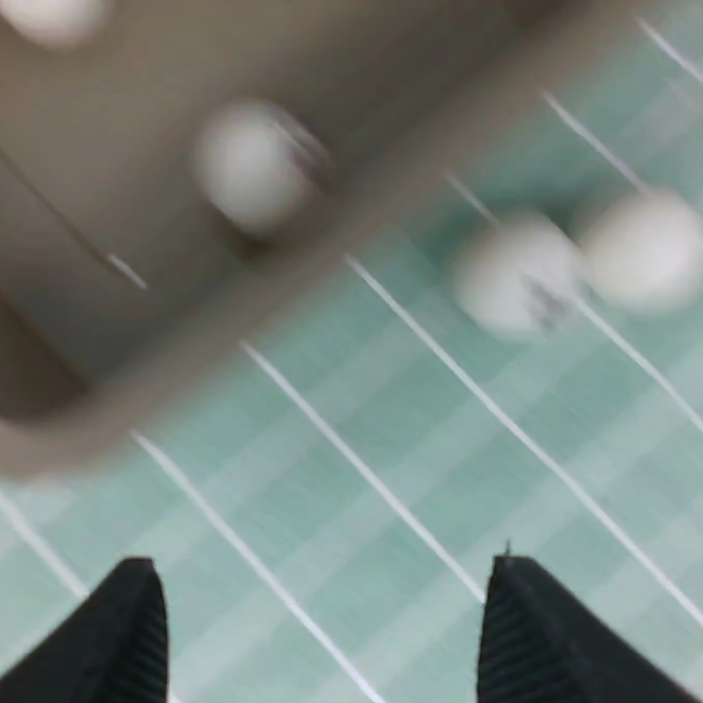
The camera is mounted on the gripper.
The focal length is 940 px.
Q: Is the ball located at (515, 268) more than 9 cm in width? Return a boolean.
A: false
